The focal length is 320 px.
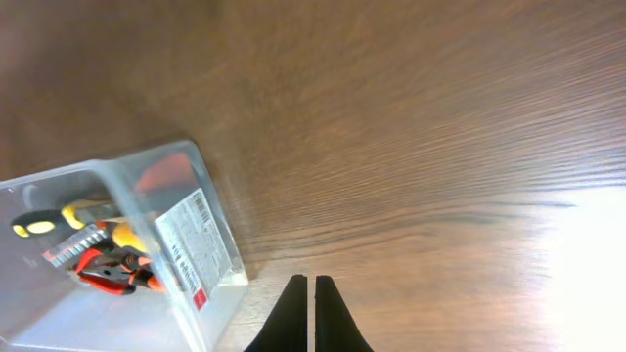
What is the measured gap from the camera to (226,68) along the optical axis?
251 mm

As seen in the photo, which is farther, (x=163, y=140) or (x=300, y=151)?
(x=163, y=140)

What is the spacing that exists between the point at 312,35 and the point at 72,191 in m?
0.320

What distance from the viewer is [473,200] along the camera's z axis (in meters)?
0.232

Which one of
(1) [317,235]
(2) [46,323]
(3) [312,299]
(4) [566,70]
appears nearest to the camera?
(4) [566,70]

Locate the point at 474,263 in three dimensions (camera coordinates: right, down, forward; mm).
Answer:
(130, 70, 249)

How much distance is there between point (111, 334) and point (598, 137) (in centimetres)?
47.0

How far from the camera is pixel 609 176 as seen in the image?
20.2 cm

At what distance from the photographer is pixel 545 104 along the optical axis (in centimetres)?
19.8

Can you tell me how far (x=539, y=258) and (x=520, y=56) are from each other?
5.78 inches

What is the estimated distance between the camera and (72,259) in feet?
1.238

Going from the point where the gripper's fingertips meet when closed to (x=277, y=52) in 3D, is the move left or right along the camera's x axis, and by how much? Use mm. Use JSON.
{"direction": "left", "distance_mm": 24}

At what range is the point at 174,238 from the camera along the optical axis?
23.1cm

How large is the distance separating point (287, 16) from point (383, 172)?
0.134 metres

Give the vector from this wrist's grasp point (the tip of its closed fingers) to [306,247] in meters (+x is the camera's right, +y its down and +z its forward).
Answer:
(-0.003, 0.032, 0.197)

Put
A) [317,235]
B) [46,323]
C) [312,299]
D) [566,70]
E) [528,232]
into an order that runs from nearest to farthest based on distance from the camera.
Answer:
[566,70] → [528,232] → [317,235] → [312,299] → [46,323]

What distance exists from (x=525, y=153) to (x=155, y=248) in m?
0.256

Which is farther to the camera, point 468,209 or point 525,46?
point 468,209

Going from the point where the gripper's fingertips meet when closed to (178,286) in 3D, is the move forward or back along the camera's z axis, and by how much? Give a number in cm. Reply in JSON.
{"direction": "forward", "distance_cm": 12.8}

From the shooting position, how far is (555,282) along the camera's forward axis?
0.236 m

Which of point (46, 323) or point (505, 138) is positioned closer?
point (505, 138)

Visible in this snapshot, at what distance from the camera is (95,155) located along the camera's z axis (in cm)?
32.7

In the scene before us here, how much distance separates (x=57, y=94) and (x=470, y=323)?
0.443 m

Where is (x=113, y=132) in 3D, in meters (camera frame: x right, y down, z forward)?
(-0.192, -0.042, 0.308)

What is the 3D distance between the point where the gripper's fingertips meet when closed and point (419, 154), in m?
0.166

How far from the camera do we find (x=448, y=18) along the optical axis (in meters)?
0.196

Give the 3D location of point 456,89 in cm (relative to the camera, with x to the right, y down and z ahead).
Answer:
(9.7, -5.7, 20.9)
